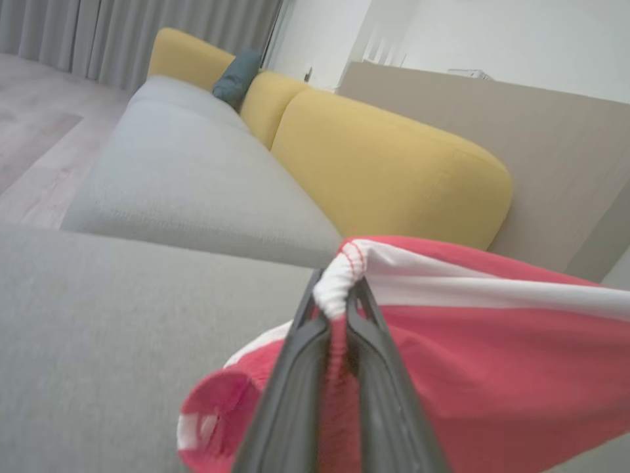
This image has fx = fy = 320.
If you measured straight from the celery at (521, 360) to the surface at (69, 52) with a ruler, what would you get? I don't see any celery in this image.
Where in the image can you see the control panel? This image doesn't seem to have a control panel in it.
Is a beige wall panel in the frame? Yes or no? Yes
